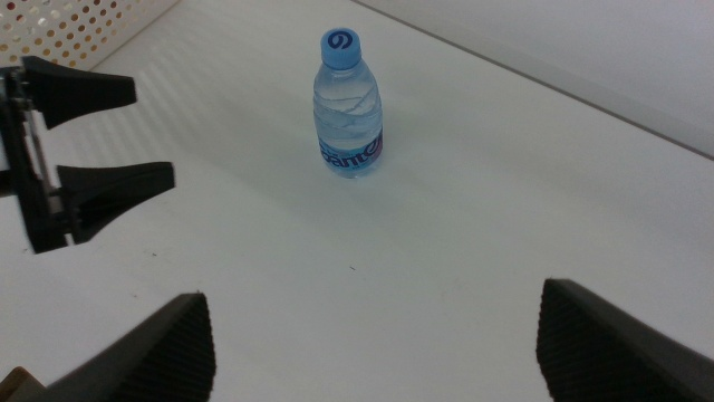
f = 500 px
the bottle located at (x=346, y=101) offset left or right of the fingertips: Left by 1.5 cm
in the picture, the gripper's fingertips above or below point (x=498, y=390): Above
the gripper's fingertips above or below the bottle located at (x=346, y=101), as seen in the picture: Below
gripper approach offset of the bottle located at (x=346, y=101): 34.7 cm
